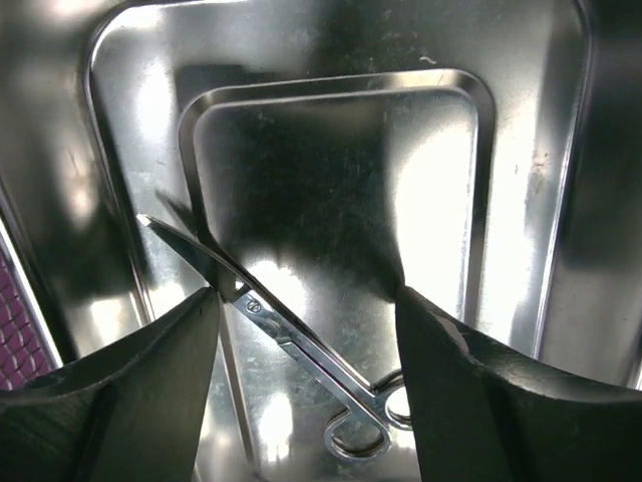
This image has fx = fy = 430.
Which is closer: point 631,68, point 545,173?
point 631,68

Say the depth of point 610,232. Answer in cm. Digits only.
12.1

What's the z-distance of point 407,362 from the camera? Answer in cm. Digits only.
12.8

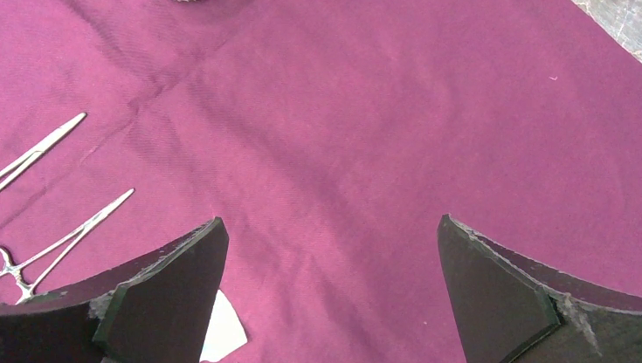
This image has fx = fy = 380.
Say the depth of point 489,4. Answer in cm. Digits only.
30.6

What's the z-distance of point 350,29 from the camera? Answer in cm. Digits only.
30.5

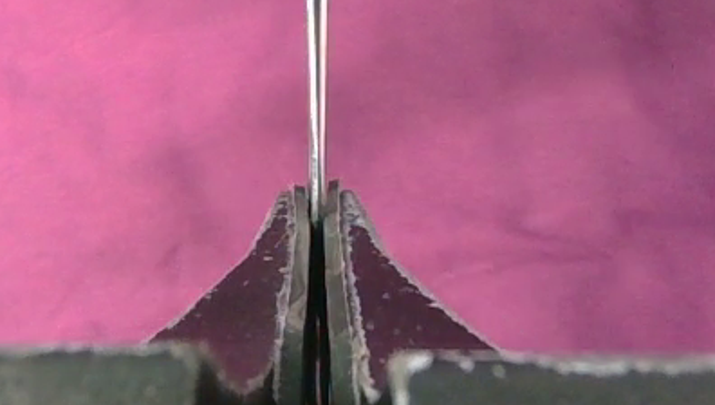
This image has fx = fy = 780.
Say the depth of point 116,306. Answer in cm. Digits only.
29.0

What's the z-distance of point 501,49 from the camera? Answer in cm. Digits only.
24.6

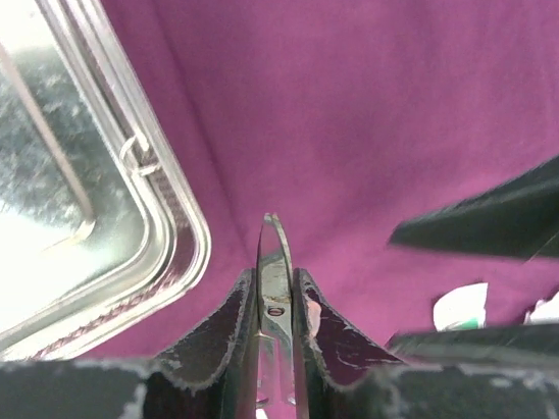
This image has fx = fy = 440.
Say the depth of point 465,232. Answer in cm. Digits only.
17.0

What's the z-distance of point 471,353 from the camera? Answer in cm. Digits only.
13.6

